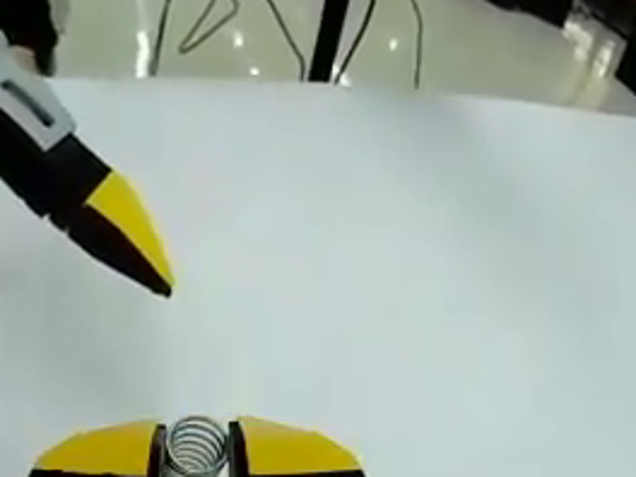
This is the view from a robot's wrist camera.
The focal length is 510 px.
Measured point to point, point (x=531, y=410) and the spring seen at (x=196, y=454) are 21.3 cm apart.
The distance from point (x=444, y=254) to point (x=521, y=189) is 13.9 cm.
Of the spring seen at (x=196, y=454) and point (x=263, y=63), the shallower in depth is the spring seen at (x=196, y=454).
